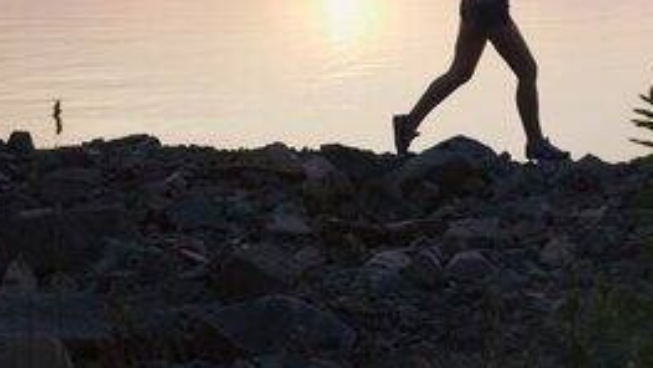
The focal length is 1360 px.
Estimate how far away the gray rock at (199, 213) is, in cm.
905.5
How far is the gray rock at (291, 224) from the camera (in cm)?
872.7
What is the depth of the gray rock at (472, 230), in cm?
866.4
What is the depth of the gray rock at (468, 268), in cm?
760.2
